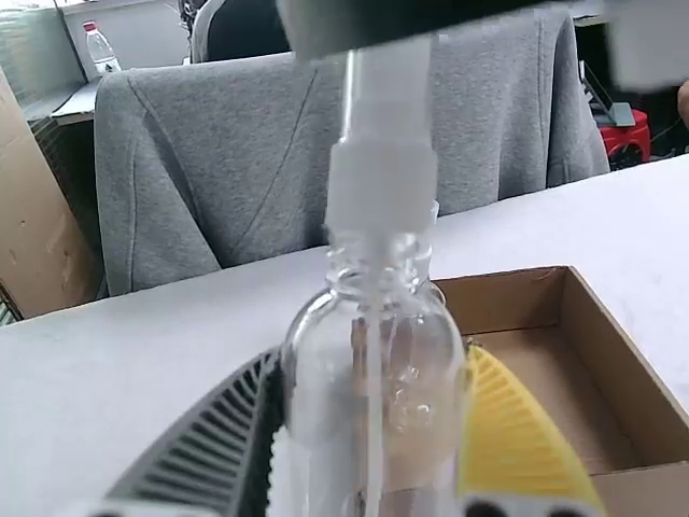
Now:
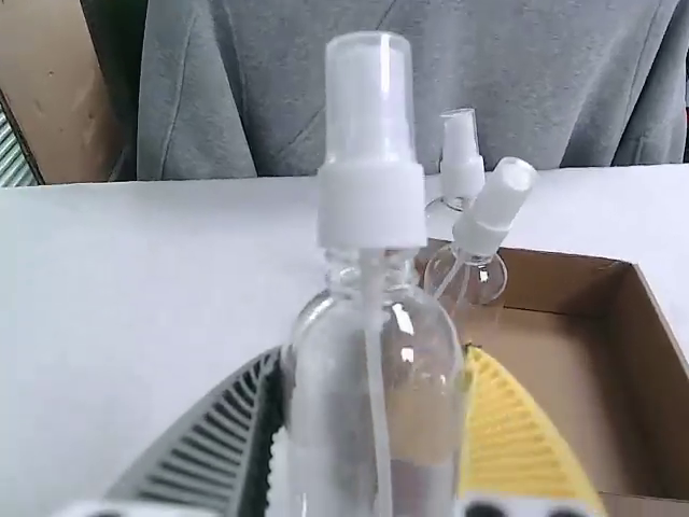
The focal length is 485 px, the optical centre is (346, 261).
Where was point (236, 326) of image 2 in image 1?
hidden
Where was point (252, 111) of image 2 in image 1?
[205, 212]
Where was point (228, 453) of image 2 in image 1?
on the gripper
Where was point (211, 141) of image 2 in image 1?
[172, 247]
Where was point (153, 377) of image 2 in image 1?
hidden
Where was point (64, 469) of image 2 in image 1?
out of view
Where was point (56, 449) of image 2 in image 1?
out of view
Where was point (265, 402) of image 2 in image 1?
on the gripper
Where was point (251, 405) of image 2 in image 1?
on the gripper
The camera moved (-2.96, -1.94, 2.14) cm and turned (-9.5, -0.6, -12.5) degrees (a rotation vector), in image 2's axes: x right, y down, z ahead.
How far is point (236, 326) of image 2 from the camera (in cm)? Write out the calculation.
Same point in image 1: hidden, so can't triangulate
Depth by eye: about 34.5 cm
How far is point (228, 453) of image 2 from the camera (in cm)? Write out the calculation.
Same point in image 1: it moves with the camera, so can't triangulate
Depth by eye: about 8.8 cm
